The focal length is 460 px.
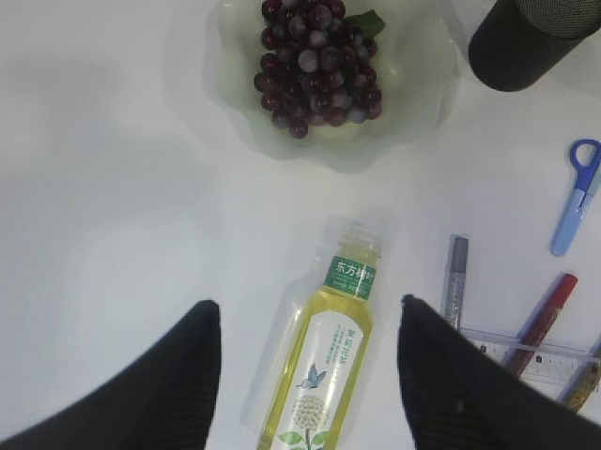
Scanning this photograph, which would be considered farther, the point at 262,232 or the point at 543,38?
the point at 262,232

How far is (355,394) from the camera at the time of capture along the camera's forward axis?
421 mm

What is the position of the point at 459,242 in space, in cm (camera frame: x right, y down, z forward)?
(14.9, 3.1, 43.6)

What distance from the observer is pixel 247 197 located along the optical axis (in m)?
0.450

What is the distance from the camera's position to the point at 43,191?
450 mm

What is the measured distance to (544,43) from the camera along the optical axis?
1.247 ft

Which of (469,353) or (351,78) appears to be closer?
(469,353)

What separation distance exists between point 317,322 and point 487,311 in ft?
0.566

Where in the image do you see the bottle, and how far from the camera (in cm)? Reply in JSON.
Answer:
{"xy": [325, 365], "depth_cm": 36.4}

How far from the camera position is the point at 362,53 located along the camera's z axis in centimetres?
41.5

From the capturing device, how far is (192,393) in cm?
9.4

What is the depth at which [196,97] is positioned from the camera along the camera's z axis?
467 millimetres

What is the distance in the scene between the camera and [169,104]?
1.529 ft

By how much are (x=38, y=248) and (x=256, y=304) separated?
0.699 feet

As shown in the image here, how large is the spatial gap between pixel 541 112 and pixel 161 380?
1.600ft

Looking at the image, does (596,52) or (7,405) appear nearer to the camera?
(7,405)

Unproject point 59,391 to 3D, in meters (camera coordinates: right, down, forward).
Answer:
(-0.218, 0.164, 0.420)

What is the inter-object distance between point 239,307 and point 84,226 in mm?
168
